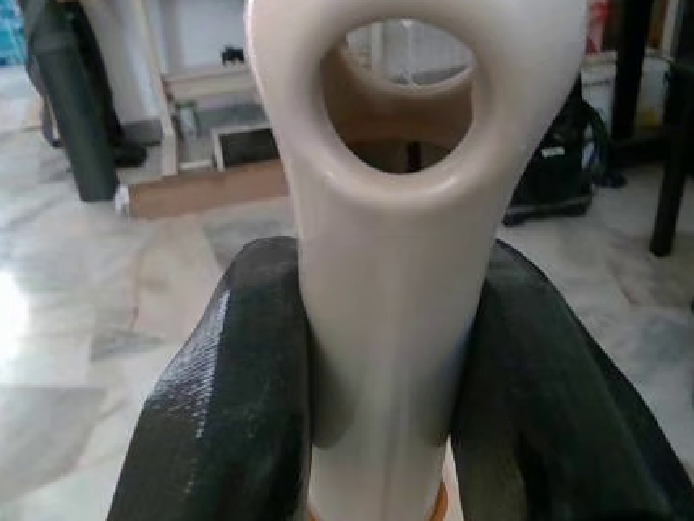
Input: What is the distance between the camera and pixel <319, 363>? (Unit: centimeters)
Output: 7.9 cm
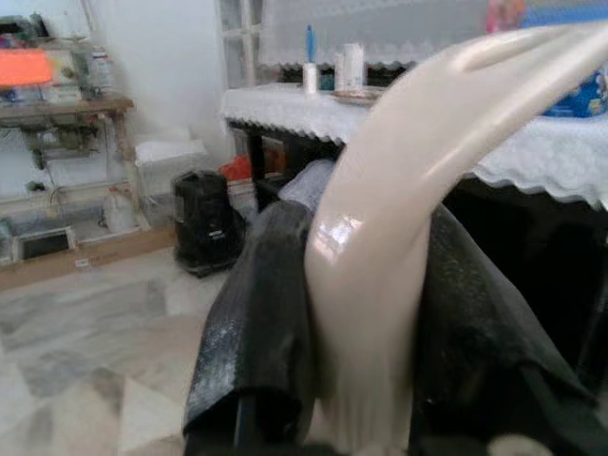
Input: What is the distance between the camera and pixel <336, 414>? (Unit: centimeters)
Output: 7.1 cm
